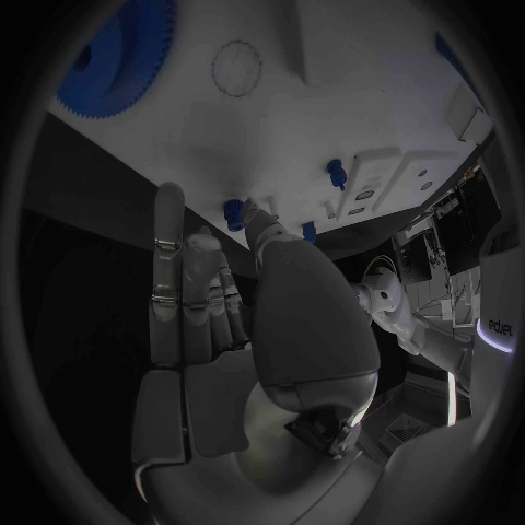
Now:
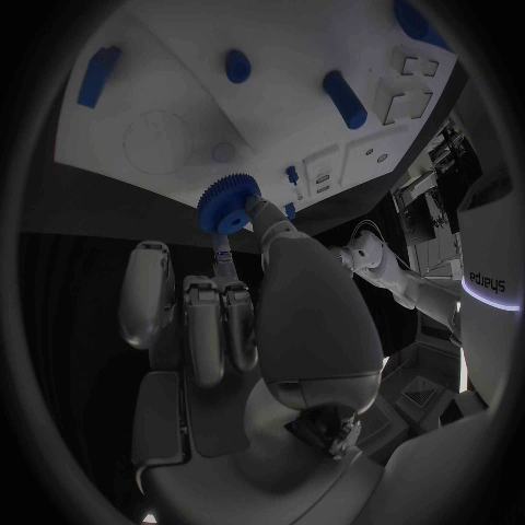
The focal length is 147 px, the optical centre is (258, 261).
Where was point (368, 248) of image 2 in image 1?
[391, 290]
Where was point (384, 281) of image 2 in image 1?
[397, 327]
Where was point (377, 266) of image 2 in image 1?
[395, 310]
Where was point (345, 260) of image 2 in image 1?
[362, 302]
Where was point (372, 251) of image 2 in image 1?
[394, 293]
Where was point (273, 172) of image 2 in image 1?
[312, 164]
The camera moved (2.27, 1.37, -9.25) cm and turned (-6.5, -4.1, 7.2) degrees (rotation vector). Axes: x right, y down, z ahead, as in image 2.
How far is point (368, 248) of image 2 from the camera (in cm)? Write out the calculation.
Match in image 1: (391, 290)
Lens distortion: too large to triangulate
Estimated depth ≈ 32.4 cm
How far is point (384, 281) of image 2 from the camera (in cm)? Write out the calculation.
Match in image 1: (397, 327)
Lens distortion: too large to triangulate
Estimated depth ≈ 35.4 cm
